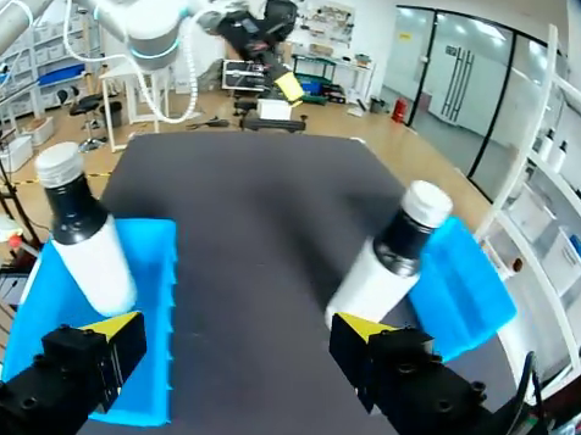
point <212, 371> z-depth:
22.9 centimetres.
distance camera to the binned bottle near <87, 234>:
16.0 centimetres.
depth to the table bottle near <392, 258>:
21.3 centimetres.
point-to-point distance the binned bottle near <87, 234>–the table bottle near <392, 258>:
25.8 centimetres.
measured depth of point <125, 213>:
36.6 centimetres.
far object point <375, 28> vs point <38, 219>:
Point <375, 28>.
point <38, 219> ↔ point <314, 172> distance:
178.3 centimetres.
